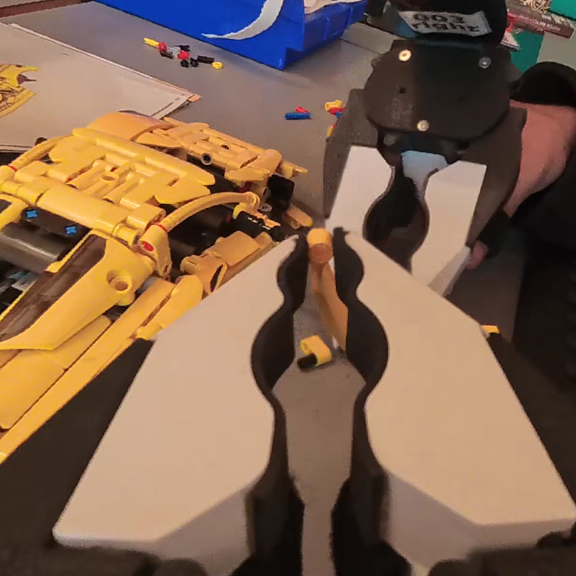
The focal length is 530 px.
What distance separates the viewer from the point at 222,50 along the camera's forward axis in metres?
0.552

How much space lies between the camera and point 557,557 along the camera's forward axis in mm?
60

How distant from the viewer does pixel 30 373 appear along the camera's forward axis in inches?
6.50

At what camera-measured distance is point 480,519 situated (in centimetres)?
6.4

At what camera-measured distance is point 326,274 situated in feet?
0.507

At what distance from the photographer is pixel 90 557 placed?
64mm

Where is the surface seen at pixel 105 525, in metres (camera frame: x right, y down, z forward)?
(-0.022, 0.029, 0.067)

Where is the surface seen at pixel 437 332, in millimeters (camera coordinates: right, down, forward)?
(28, 8, 95)

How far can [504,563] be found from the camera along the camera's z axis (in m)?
0.060

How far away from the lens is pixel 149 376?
0.291 ft

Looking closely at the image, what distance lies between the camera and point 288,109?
473 mm

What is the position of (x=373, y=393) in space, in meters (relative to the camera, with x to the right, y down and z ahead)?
(0.014, 0.017, 0.083)
